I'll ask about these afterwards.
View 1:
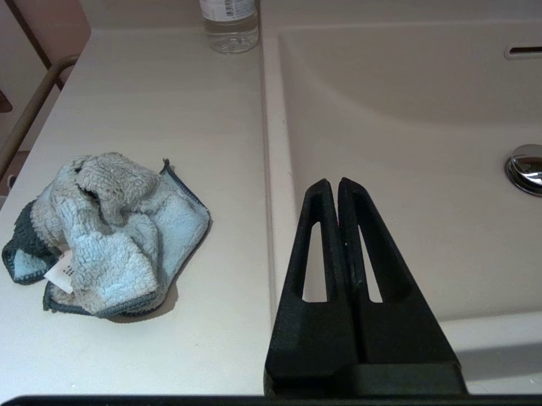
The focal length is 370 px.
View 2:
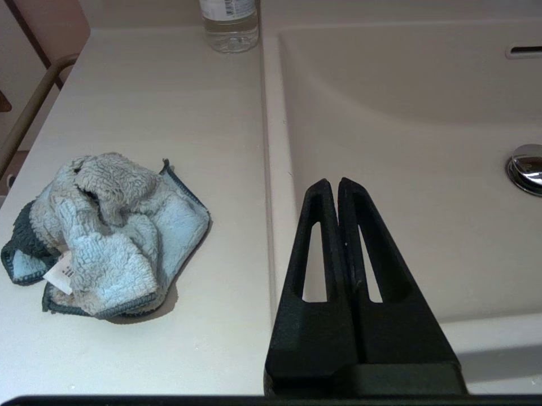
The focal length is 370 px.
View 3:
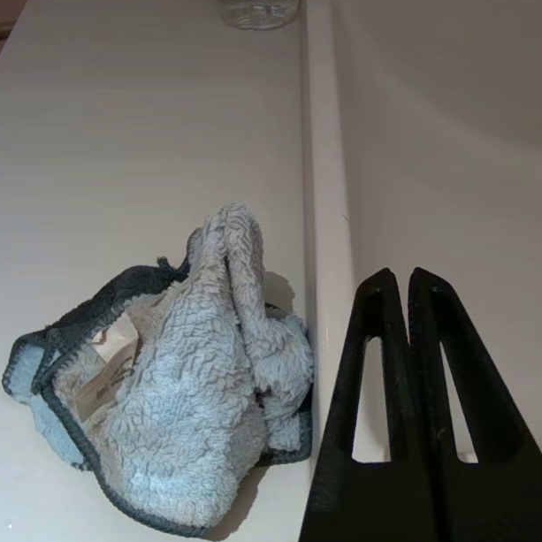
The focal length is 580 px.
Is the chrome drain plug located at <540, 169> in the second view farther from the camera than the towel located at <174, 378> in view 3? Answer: Yes.
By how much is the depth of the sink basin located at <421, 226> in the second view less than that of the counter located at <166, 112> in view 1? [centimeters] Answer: 5.2 cm.
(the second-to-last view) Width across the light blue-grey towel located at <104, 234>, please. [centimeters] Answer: 14.3 cm.
